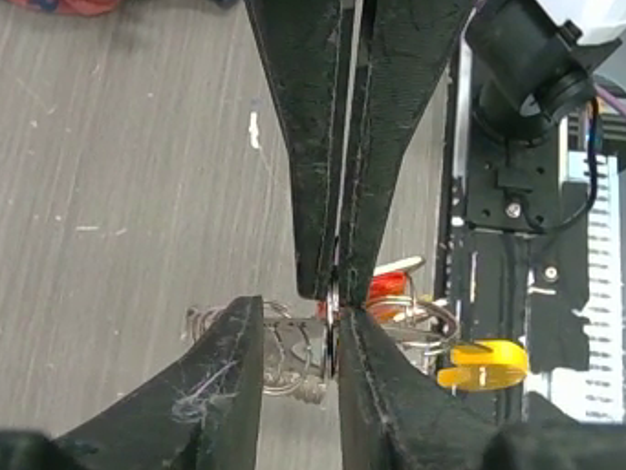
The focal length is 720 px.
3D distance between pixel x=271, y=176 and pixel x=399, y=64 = 18 inches.
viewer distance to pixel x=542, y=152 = 22 inches.
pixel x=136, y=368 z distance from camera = 20 inches.
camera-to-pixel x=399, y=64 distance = 4 inches.
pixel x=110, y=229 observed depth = 22 inches.
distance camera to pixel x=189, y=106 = 23 inches.
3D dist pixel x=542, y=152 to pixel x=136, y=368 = 14 inches.
